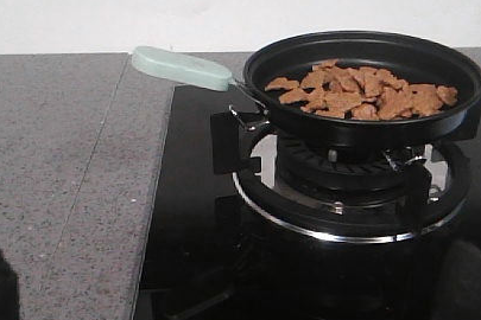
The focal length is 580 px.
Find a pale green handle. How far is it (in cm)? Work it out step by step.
Position in the image: (164, 64)
Edge pixels: (132, 56), (234, 80)
Size in the image = √((234 - 132)² + (80 - 56)²) = 105 px
Physical size ≈ 6.5 cm
Distance from the camera = focal length × physical size / size in the image = 580 × 6.5 / 105 = 35.9 cm
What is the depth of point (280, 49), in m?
0.462
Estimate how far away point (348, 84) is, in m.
0.418
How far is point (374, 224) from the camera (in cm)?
38.0
